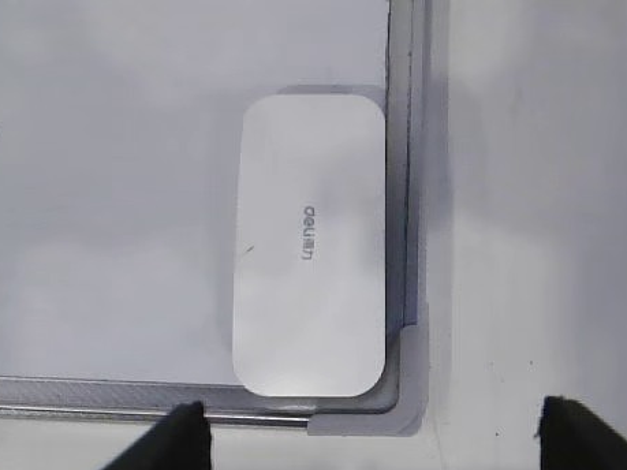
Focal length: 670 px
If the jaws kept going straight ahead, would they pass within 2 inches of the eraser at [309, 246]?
yep
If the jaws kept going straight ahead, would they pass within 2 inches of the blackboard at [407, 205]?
yep
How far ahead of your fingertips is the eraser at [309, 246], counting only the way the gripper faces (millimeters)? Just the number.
156
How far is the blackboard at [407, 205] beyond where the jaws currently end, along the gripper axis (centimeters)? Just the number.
19.4
